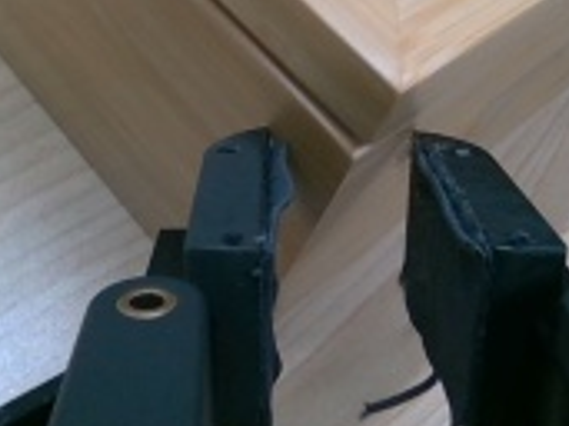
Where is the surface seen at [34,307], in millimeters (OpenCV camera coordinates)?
(-52, 20, 150)

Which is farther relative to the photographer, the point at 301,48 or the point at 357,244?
the point at 357,244

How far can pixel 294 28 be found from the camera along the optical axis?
8.2cm

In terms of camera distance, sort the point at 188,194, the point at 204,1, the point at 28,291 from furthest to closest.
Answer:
1. the point at 28,291
2. the point at 188,194
3. the point at 204,1

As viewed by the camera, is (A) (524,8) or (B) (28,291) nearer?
(A) (524,8)

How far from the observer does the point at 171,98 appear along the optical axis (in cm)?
11.2

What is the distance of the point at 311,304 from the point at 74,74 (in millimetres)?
72

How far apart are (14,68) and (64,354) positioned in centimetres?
7.2

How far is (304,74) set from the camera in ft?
0.281

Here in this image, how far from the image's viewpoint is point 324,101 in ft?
0.281

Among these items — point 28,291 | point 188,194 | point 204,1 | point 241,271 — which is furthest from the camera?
point 28,291

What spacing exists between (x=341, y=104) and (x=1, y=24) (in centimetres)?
11.4

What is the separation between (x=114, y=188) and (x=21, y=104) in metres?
0.033

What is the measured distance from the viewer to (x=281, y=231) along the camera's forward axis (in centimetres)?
10.9

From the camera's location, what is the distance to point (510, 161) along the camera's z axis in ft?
0.657

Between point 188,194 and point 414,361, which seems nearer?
point 188,194

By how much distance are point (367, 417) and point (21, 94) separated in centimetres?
11.0

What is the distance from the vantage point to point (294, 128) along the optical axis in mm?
92

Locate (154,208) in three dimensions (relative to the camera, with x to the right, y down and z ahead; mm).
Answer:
(-27, -1, 150)

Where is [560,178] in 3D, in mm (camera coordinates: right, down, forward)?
(77, -10, 202)

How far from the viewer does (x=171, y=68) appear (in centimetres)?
10.6

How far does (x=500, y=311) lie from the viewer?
2.92 inches
